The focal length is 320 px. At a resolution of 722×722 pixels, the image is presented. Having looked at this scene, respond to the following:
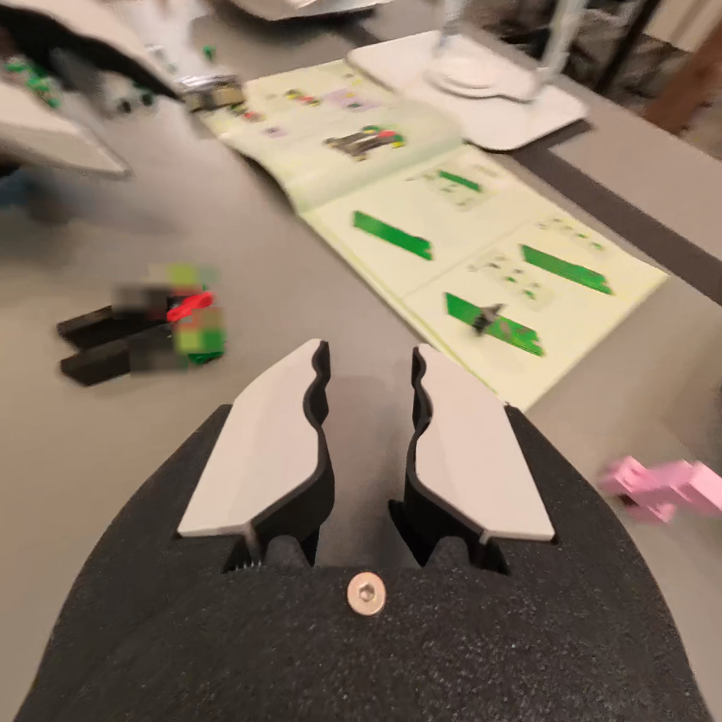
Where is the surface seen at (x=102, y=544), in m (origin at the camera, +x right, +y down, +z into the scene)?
(-0.047, 0.034, 0.060)

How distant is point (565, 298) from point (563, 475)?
7.12 inches

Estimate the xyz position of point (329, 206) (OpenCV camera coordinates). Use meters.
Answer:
(-0.022, -0.114, 0.243)

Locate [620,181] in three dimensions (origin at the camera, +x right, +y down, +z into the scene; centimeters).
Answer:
(23.3, -15.9, 28.7)

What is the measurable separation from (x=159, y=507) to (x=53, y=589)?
4.44 inches

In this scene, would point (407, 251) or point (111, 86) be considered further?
point (111, 86)

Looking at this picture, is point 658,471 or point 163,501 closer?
point 163,501

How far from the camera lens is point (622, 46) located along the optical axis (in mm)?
1302

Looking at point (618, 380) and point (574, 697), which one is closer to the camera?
point (574, 697)

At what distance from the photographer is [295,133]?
10.93 inches

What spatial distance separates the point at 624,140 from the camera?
324mm

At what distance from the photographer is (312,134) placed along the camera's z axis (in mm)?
271

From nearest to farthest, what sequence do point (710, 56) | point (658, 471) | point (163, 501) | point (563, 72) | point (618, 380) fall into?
point (163, 501)
point (658, 471)
point (618, 380)
point (710, 56)
point (563, 72)

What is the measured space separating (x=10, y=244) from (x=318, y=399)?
0.24 metres

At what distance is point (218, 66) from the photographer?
1.116 feet

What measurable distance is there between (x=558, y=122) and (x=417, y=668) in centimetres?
44.2

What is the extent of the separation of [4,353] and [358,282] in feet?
0.63

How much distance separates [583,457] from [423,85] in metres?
0.39

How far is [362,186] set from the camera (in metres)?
0.26

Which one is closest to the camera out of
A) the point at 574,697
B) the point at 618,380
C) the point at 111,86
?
the point at 574,697

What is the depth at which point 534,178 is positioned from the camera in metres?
0.28

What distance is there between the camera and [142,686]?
40 millimetres

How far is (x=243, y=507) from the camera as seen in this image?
0.215 ft
